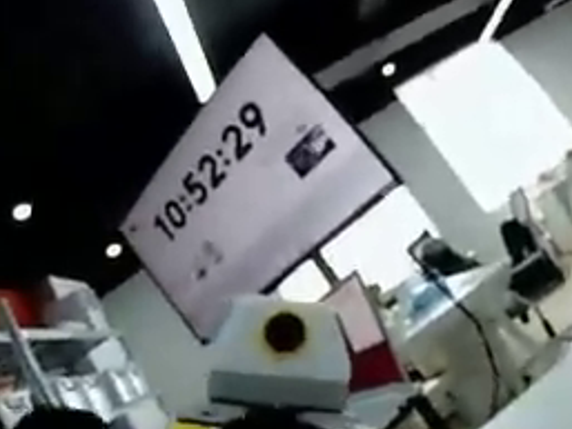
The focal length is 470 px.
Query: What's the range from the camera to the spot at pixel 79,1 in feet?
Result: 7.6
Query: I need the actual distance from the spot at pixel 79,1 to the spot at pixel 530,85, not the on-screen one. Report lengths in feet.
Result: 16.4
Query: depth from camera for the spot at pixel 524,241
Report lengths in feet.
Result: 7.7
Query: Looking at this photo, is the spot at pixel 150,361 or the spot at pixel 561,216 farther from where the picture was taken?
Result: spot at pixel 150,361
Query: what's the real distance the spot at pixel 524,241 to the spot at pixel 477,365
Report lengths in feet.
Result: 2.5
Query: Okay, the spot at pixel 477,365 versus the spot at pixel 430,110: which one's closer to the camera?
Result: spot at pixel 477,365
